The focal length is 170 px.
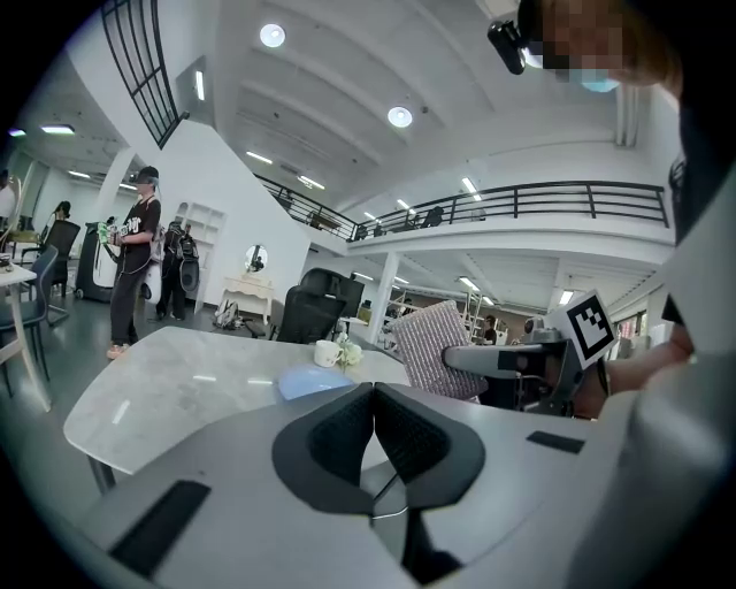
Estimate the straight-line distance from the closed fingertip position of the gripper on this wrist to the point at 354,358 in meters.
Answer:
0.738

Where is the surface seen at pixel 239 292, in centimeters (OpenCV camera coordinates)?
(-252.5, -11.5, 284.7)

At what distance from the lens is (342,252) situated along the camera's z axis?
5587 millimetres

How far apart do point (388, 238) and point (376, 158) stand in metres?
2.643

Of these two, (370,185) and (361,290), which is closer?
(361,290)

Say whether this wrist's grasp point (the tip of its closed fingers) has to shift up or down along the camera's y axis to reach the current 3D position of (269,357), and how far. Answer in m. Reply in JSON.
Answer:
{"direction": "down", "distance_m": 0.178}

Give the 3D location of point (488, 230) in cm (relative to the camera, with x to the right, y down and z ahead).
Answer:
(173.8, -102.2, 221.8)

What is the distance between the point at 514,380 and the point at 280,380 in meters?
0.535

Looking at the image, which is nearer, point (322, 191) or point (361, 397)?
point (361, 397)

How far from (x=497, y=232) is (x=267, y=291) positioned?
13.528 feet

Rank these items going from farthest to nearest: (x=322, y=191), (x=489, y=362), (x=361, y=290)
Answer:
(x=322, y=191), (x=361, y=290), (x=489, y=362)

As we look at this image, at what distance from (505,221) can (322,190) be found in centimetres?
561.5

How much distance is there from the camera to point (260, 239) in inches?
123.45

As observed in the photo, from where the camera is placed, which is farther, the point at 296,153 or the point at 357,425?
the point at 296,153

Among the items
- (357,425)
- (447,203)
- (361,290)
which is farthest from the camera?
(447,203)

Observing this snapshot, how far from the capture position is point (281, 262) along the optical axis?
347.0cm

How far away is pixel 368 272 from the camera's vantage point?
19.538 ft

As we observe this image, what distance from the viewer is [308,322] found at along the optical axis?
115.2 centimetres

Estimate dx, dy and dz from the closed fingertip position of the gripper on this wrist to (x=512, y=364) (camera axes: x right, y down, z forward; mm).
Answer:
(127, 10, 25)

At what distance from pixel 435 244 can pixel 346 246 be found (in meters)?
3.354

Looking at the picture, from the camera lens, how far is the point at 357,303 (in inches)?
90.56

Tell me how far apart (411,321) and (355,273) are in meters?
5.968

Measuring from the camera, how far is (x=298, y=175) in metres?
4.525

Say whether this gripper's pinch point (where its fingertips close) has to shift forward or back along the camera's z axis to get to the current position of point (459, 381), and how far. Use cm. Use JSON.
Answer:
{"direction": "forward", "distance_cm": 6.1}

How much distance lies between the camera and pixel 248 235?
296.7 centimetres

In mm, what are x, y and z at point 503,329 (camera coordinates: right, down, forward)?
(4471, 1053, 5059)

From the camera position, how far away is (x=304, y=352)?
30.40 inches
